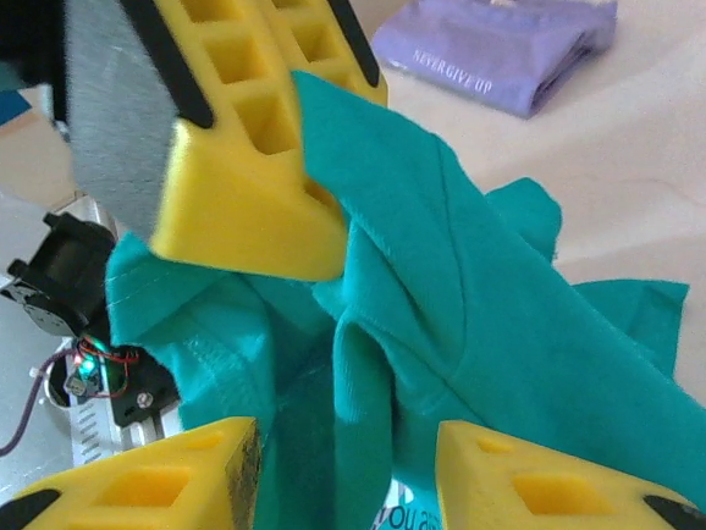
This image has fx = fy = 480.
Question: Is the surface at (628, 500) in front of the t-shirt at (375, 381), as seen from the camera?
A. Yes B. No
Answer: A.

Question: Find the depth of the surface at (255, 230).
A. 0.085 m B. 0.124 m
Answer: A.

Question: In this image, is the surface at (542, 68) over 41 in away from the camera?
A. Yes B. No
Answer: B.

